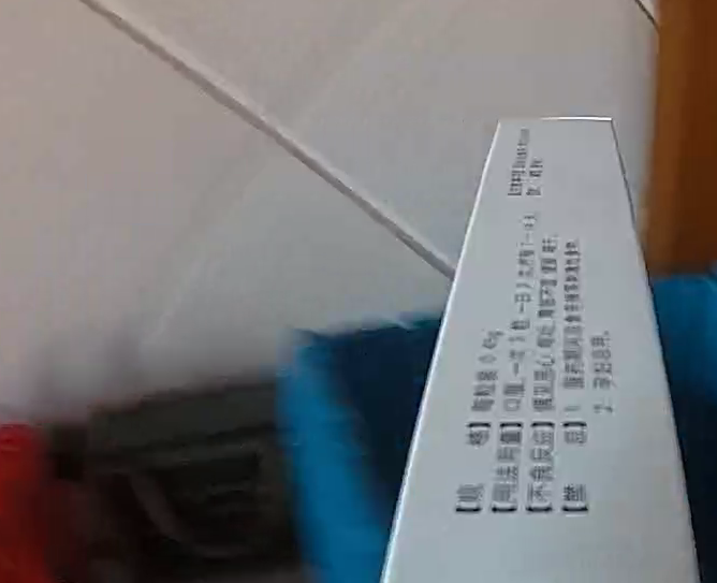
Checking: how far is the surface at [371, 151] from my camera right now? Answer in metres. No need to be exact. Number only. 0.66
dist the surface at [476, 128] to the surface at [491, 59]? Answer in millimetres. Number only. 74
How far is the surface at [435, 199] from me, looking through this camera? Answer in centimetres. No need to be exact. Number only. 68
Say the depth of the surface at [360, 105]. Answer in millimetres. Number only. 638
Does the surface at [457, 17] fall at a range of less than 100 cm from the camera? Yes.
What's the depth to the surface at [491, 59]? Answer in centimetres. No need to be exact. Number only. 63
